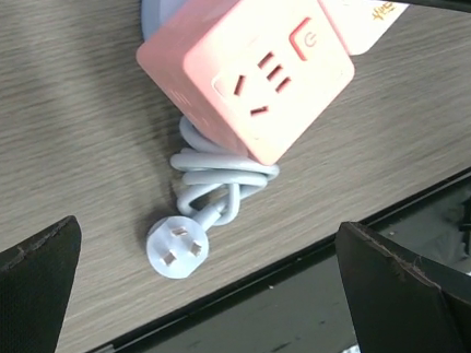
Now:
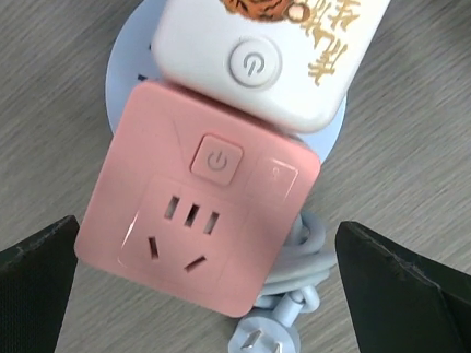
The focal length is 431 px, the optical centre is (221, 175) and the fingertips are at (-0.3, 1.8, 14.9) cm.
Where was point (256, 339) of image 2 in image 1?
[177, 236]
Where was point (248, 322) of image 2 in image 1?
[174, 220]
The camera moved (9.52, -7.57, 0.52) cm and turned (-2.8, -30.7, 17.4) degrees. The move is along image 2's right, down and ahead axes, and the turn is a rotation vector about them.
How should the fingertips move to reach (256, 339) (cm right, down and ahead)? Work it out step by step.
Same point in image 1: (177, 236)
Lens distortion: small
With the camera's turn undone = (177, 236) rotated by (2.8, 30.7, -17.4) degrees = (437, 193)
Shift in x = 437 − 256 = 181 px
Pixels from centre = 437 − 221 = 216 px
Depth = (focal length × move right − pixels from centre × move ahead) ÷ shift = (431 × 9.52 − 216 × 0.52) ÷ 181 = (4103.12 − 112.32) ÷ 181 = 3990.8 ÷ 181 = 22.0 cm
Right of the camera = (x − centre x) × depth ÷ focal length = (256 − 221) × 22.0 ÷ 431 = 1.8 cm
Down from the camera = (y − centre y) × depth ÷ focal length = (339 − 175) × 22.0 ÷ 431 = 8.4 cm
From the fingertips = (right, down, depth) − fingertips = (1.8, 8.4, 22.0) − (-0.3, 1.8, 14.9) = (2.1, 6.6, 7.1) cm
Is that point where the fingertips would close? no
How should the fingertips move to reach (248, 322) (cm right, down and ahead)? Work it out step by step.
Same point in image 1: (174, 220)
Lens distortion: small
With the camera's turn undone = (174, 220) rotated by (2.8, 30.7, -17.4) degrees = (428, 177)
Shift in x = 428 − 248 = 180 px
Pixels from centre = 428 − 221 = 207 px
Depth = (focal length × move right − pixels from centre × move ahead) ÷ shift = (431 × 9.52 − 207 × 0.52) ÷ 180 = (4103.12 − 107.64) ÷ 180 = 3995.48 ÷ 180 = 22.2 cm
Right of the camera = (x − centre x) × depth ÷ focal length = (248 − 221) × 22.2 ÷ 431 = 1.4 cm
Down from the camera = (y − centre y) × depth ÷ focal length = (322 − 175) × 22.2 ÷ 431 = 7.6 cm
From the fingertips = (right, down, depth) − fingertips = (1.4, 7.6, 22.2) − (-0.3, 1.8, 14.9) = (1.7, 5.8, 7.3) cm
Is that point where the fingertips would close? no
